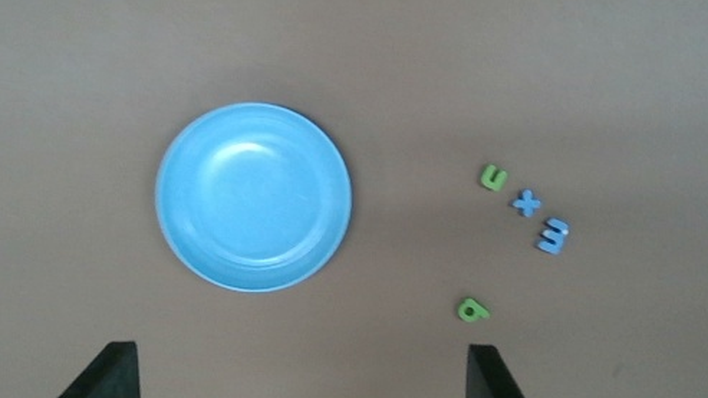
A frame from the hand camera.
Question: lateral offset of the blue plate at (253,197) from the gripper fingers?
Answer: left by 8.1 centimeters

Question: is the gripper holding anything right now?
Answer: no, nothing

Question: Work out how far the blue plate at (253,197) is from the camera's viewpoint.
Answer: 59.7 centimeters

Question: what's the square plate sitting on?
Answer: the plate is actually round, and it's sitting on a plain greyish-brown surface.

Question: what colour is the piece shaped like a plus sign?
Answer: blue

